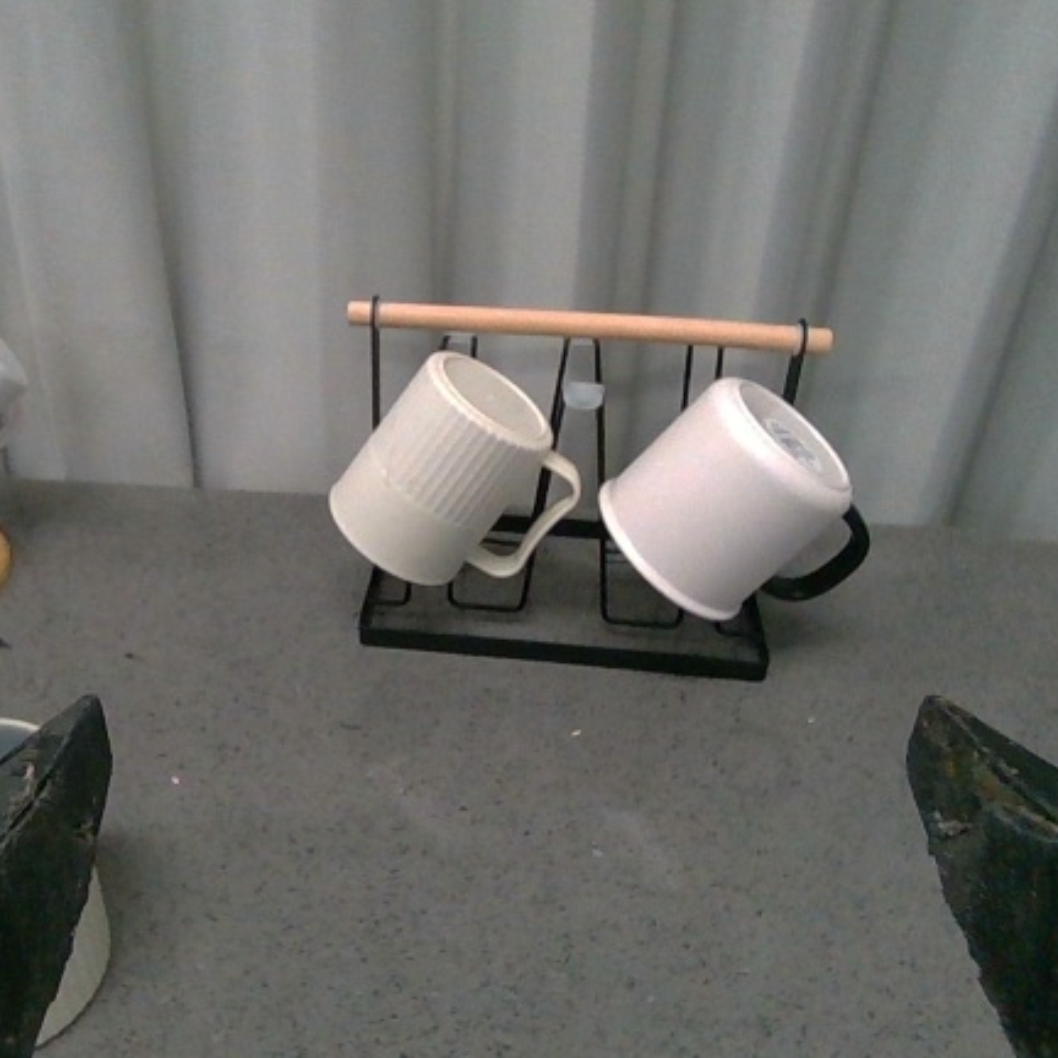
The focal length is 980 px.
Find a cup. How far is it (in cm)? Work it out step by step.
Pixel: (461, 449)
Endpoints: (393, 575), (527, 396)
Span in pixels = sqrt((527 - 393)^2 + (575 - 396)^2) = 224 px
Real span: about 11.3 cm
Depth = focal length * real span / span in pixels = 980 * 11.3 / 224 = 49.4 cm
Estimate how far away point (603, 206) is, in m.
0.58
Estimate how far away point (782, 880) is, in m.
0.41
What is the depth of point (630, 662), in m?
0.53
